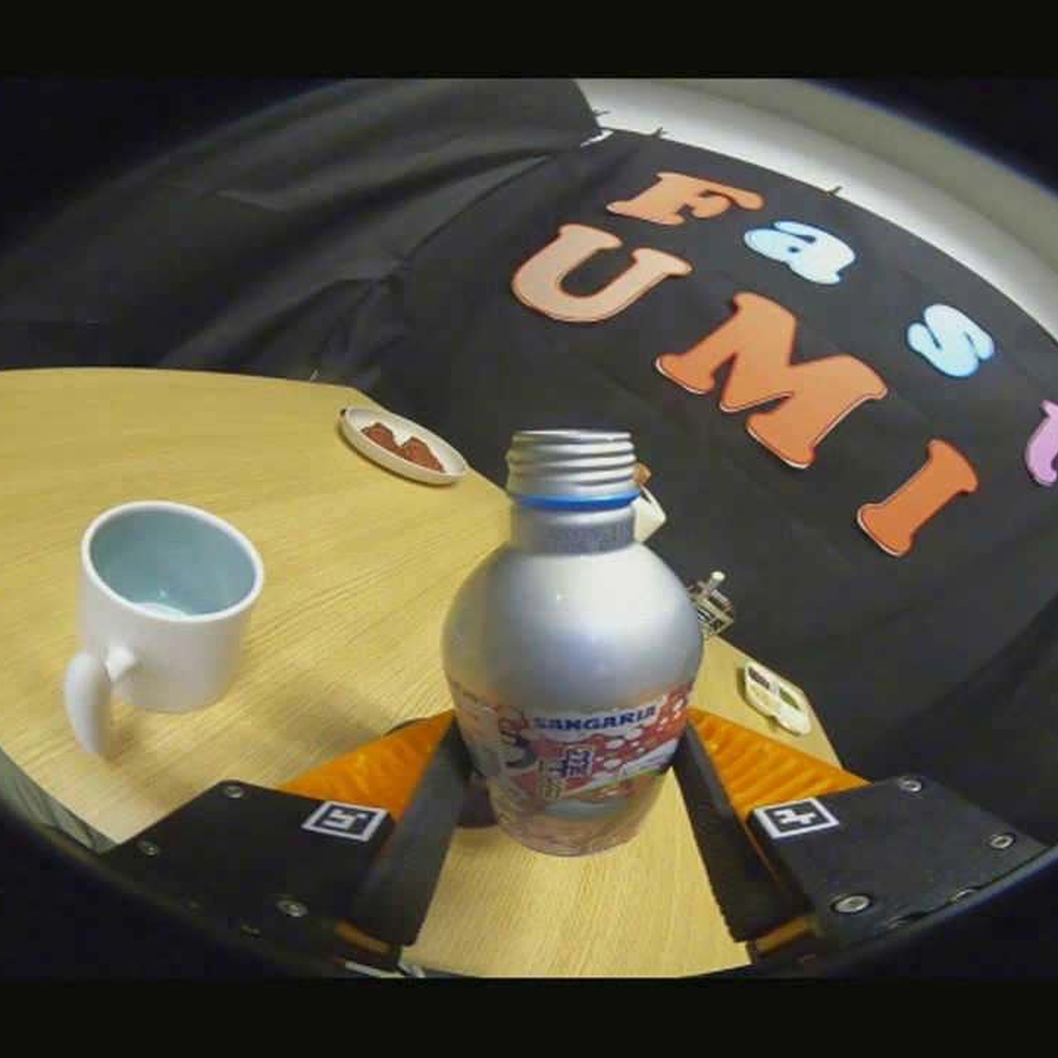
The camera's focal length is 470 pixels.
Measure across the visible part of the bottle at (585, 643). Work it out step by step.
True size ≈ 6.3 cm
Edges: (443, 643), (701, 643)
Size in the image = 701 − 443 = 258 px
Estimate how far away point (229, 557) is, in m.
0.188
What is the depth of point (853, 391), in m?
0.759
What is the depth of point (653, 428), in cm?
88.2
